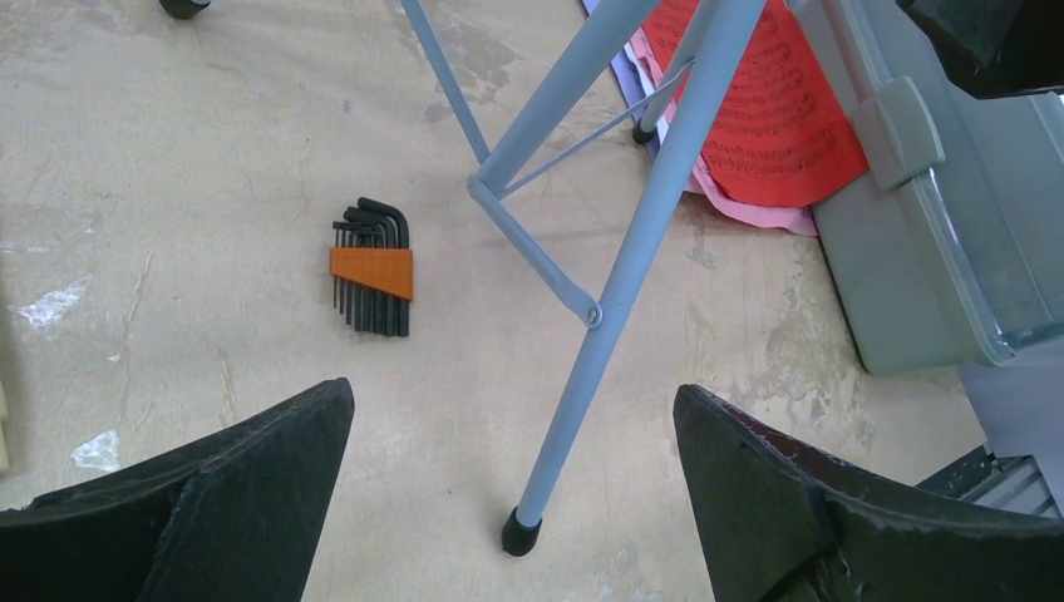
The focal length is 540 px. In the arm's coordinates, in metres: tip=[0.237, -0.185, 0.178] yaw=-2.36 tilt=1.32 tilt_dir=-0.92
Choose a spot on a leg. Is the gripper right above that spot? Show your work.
Leg: at (604, 335)
Spot straight below the gripper: (373, 472)
Error right in the image ≈ 0.059 m
Error up in the image ≈ 0.043 m
Image right, in the arm's axes = (cos(yaw), sin(yaw)) = (cos(-2.36), sin(-2.36)) = (-0.710, -0.704)
Image up, in the arm's axes = (-sin(yaw), cos(yaw)) = (0.704, -0.710)
Move = error right · image right + error up · image up = 0.059 · (-0.710, -0.704) + 0.043 · (0.704, -0.710) = (-0.012, -0.072) m
Goal = tip + move = (0.237, -0.185) + (-0.012, -0.072) = (0.225, -0.257) m
Length of the move = √((-0.012)² + (-0.072)²) = 0.073 m
Lined up (within 0.02 m)? 0.073 ≥ 0.02, so no
